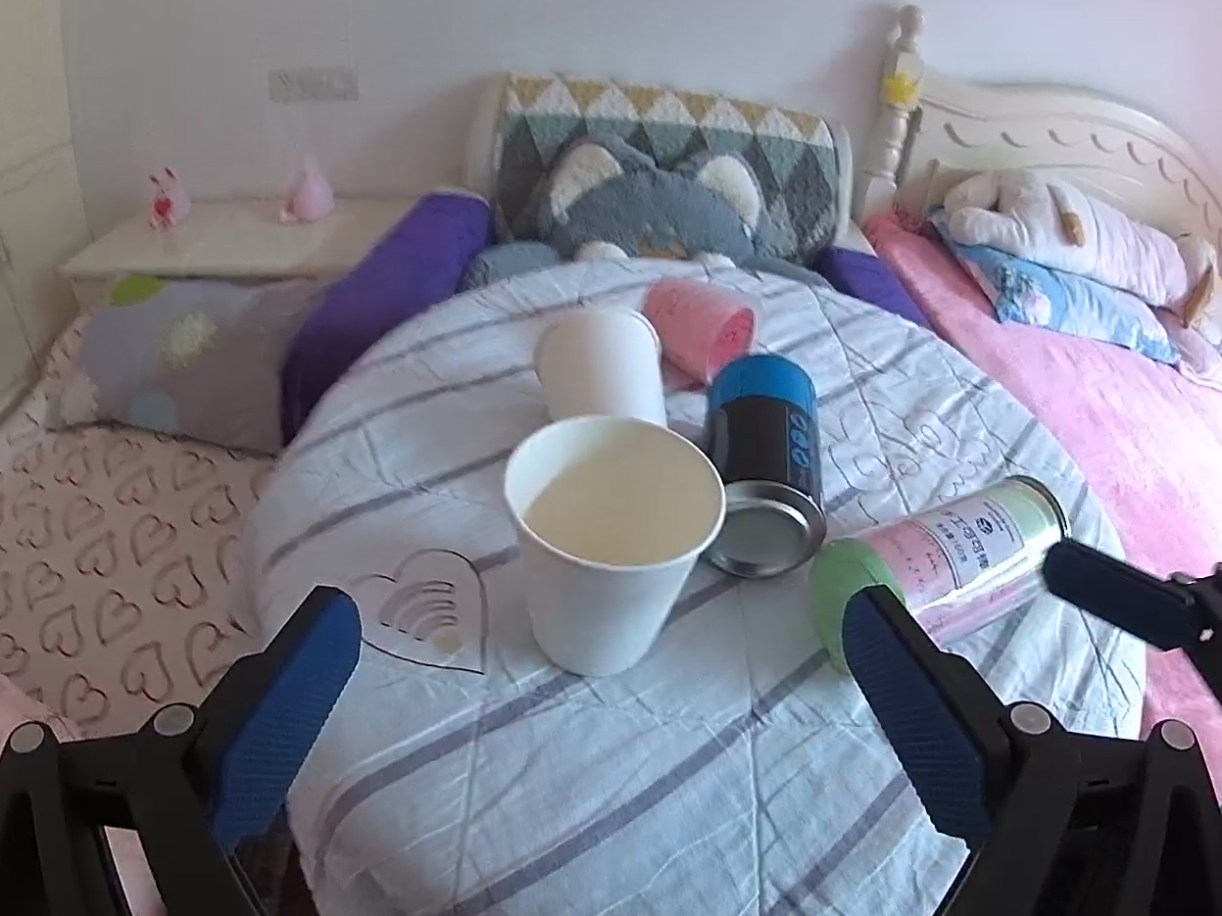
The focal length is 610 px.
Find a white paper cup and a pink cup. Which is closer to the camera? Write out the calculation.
White paper cup: at (597, 364), depth ≈ 30.2 cm
Pink cup: at (706, 324), depth ≈ 36.6 cm
Compare the depths: 30.2 < 36.6
Closer: white paper cup
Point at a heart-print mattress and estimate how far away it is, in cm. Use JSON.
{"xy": [695, 843], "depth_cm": 17.4}
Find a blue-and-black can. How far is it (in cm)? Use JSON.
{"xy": [759, 435], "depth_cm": 26.9}
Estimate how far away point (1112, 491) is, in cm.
56.2
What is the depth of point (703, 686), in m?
0.23
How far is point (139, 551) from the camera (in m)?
0.69
